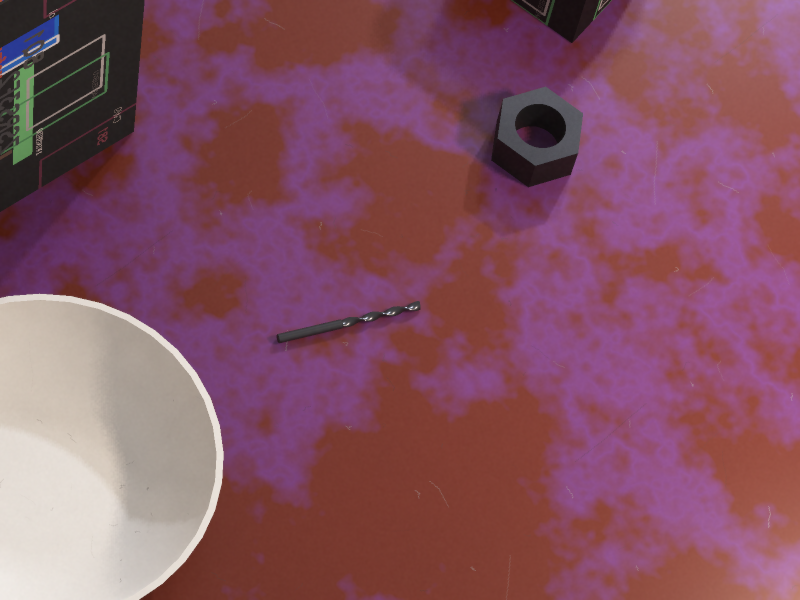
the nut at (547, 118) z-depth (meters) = 1.37
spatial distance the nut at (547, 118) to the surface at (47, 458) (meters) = 0.29
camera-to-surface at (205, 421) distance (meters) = 1.25
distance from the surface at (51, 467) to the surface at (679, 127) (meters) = 0.35
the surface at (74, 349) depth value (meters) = 1.28
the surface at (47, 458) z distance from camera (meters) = 1.27
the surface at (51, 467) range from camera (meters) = 1.26
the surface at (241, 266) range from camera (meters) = 1.33
